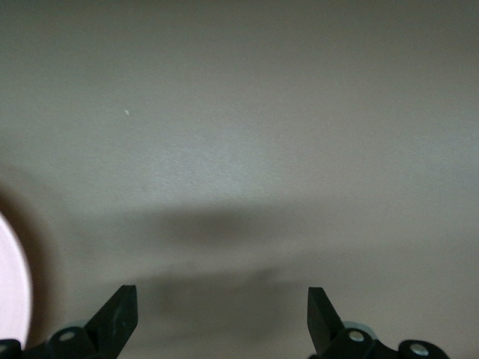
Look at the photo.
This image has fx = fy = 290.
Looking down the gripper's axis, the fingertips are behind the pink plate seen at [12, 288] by 22 millimeters.
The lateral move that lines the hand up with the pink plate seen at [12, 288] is 139 millimeters to the left.
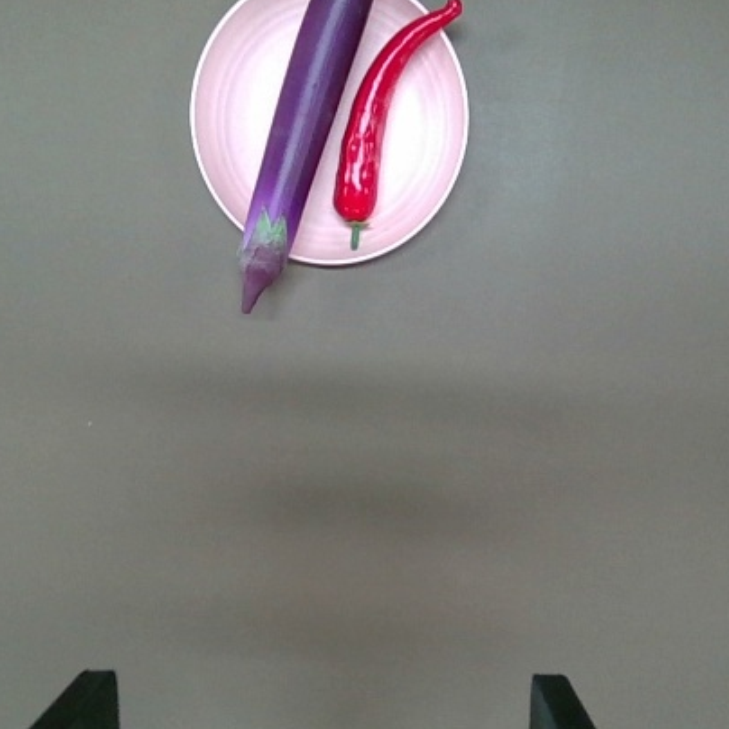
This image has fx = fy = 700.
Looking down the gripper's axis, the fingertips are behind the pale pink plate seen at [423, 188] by 370 millimeters.
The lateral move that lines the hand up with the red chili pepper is 17 millimeters to the right.
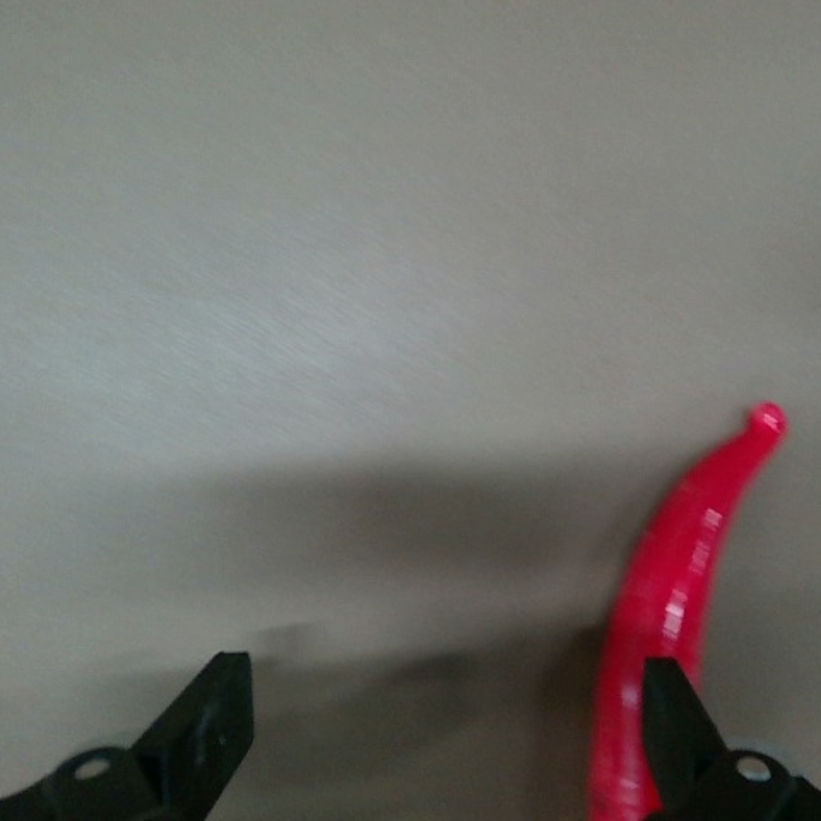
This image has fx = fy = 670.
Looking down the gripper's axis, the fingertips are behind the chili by 14 millimeters.
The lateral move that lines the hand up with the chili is 61 millimeters to the right.
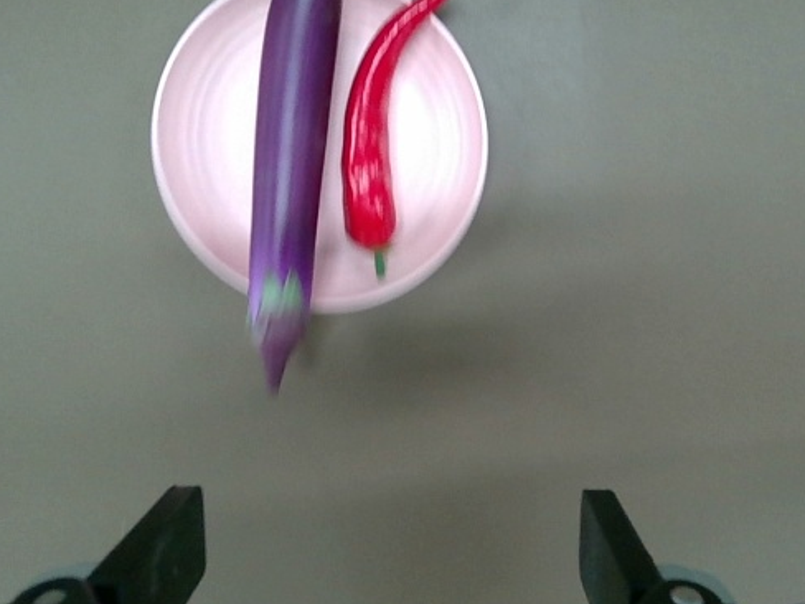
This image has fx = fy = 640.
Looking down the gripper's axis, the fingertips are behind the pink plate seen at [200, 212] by 231 millimeters.
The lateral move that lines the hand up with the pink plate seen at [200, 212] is 133 millimeters to the left.
